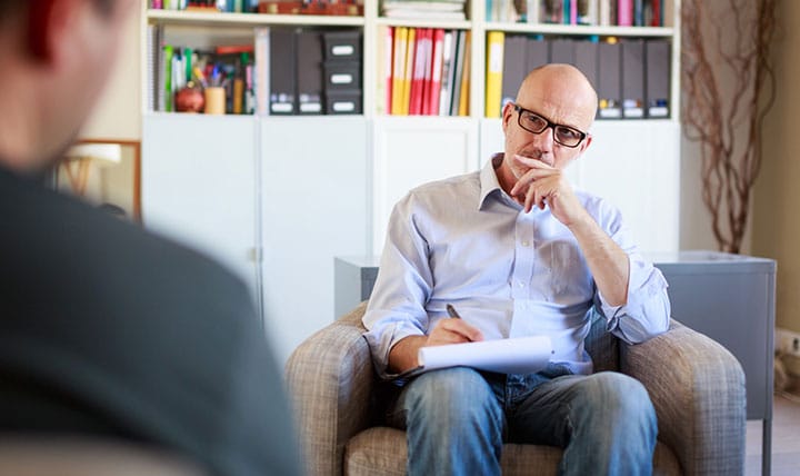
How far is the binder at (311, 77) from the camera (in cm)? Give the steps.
Edge pixels: (309, 30), (310, 114)
Real span ≈ 33.4 cm
Apparent span = √((310 − 309)² + (114 − 30)²) = 84 px
Focal length ≈ 960 px
Distance from the camera = focal length × real span / apparent span = 960 × 33.4 / 84 = 381.7 cm
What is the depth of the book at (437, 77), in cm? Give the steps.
Edge pixels: (439, 29), (432, 116)
Real span ≈ 35.1 cm
Apparent span = √((439 − 432)² + (116 − 29)²) = 87 px
Distance from the camera = focal length × real span / apparent span = 960 × 35.1 / 87 = 387.3 cm
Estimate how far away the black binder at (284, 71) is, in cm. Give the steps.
Edge pixels: (283, 28), (283, 114)
Real span ≈ 34.2 cm
Apparent span = 114 − 28 = 86 px
Distance from the camera = focal length × real span / apparent span = 960 × 34.2 / 86 = 381.8 cm
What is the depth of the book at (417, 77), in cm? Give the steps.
Edge pixels: (422, 28), (414, 115)
Real span ≈ 35.2 cm
Apparent span = √((422 − 414)² + (115 − 28)²) = 87 px
Distance from the camera = focal length × real span / apparent span = 960 × 35.2 / 87 = 388.4 cm
